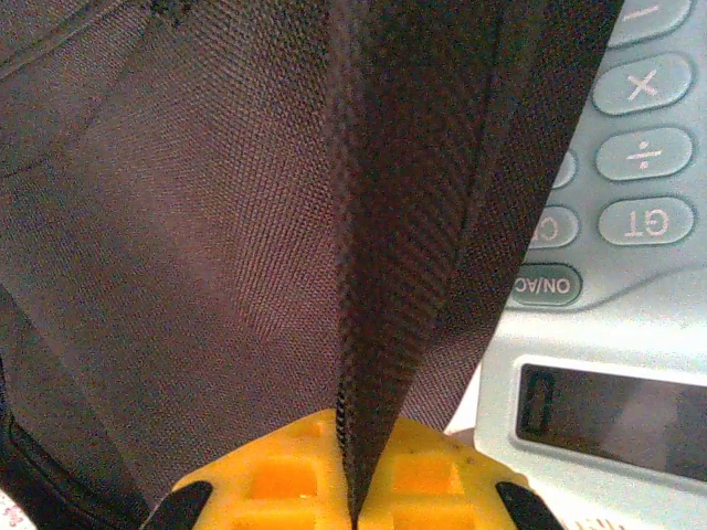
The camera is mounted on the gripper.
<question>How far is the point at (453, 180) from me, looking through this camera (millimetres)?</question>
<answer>about 70 mm</answer>
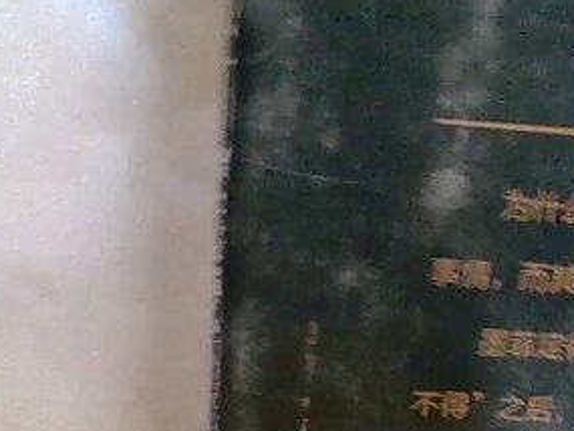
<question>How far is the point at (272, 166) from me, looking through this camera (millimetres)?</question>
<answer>about 91 mm</answer>
